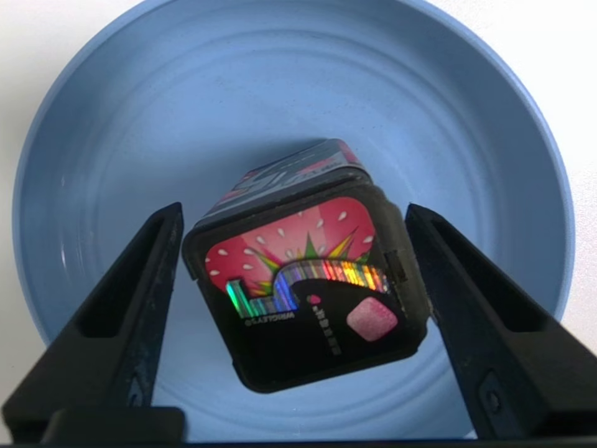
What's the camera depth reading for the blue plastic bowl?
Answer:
0.155 m
